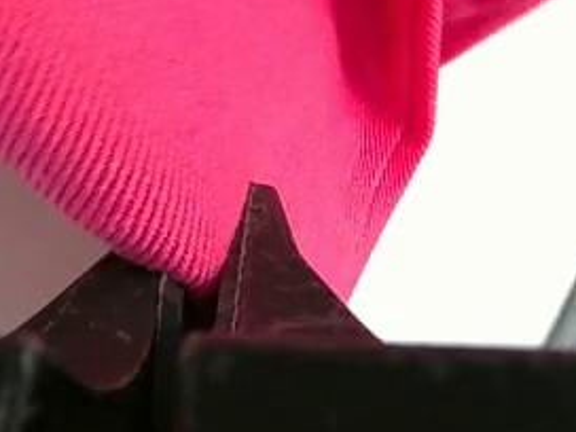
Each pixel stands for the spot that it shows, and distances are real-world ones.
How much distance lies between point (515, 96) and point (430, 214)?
9.0cm

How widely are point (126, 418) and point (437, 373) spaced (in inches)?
1.02

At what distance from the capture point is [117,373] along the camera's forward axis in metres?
0.068

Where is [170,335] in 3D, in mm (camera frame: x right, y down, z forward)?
(-12, 12, 84)

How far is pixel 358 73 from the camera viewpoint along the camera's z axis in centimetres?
21.2

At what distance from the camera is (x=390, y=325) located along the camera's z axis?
13.36 inches

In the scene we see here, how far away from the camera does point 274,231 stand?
11.7cm

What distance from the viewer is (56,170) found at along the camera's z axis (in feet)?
0.347

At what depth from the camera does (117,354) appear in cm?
7.6

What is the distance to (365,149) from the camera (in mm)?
214

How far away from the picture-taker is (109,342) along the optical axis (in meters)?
0.080

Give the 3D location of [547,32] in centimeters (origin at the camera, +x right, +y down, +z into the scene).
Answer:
(13.1, -9.3, 41.8)

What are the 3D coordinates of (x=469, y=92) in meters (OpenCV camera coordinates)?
(0.079, -0.054, 0.361)

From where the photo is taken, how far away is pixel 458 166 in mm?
364

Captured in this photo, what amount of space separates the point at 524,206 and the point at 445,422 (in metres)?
0.410

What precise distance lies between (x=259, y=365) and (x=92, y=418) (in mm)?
16
